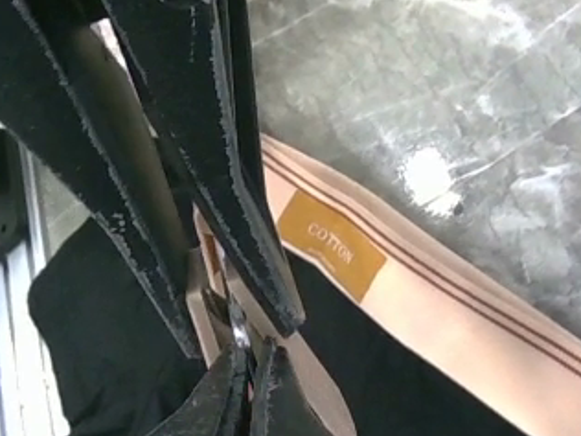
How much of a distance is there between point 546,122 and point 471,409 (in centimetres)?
11.1

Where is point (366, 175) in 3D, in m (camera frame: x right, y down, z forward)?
(0.034, -0.018, 0.324)

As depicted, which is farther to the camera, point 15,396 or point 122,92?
point 15,396

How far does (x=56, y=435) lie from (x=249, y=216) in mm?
340

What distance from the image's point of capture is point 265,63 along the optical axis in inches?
15.14

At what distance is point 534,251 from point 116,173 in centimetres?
18.7

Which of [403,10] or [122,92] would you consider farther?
[403,10]

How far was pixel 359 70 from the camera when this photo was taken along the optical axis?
0.343 metres

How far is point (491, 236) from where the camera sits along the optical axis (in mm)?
279

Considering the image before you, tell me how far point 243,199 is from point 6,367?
396 mm

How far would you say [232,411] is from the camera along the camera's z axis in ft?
0.340

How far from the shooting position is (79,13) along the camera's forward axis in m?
0.111

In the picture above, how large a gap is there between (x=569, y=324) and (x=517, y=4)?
5.19 inches

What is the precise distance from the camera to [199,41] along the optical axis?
11.3cm

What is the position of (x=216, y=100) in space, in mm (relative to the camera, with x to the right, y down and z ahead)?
(-12, -19, 119)

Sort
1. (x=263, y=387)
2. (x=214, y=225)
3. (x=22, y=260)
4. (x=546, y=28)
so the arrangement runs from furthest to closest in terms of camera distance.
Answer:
(x=22, y=260), (x=546, y=28), (x=214, y=225), (x=263, y=387)

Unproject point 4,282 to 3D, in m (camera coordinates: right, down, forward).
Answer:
(-0.199, 0.045, 0.498)

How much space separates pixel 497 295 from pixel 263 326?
0.147 m

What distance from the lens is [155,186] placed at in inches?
5.22

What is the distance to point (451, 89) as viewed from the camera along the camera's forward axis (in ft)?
1.011

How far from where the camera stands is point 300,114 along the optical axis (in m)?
0.359

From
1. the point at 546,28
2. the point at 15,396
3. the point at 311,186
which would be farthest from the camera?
the point at 15,396

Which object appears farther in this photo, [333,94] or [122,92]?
[333,94]
